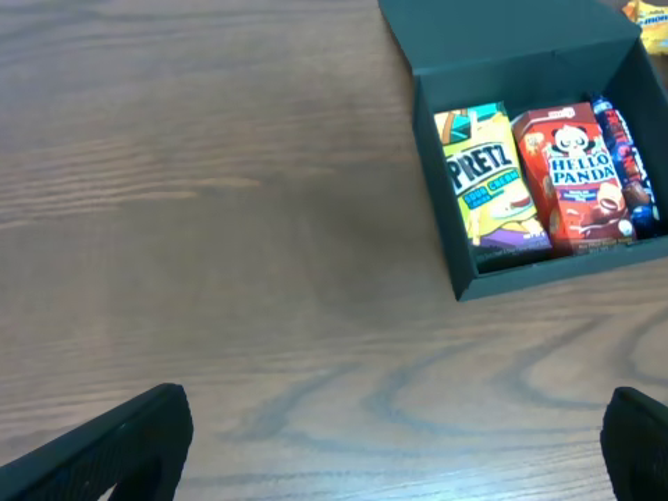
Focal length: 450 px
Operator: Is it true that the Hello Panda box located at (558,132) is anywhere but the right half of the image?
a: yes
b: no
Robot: b
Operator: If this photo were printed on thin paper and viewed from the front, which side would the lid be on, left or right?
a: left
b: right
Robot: b
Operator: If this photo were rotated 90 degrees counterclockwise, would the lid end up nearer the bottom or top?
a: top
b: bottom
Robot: a
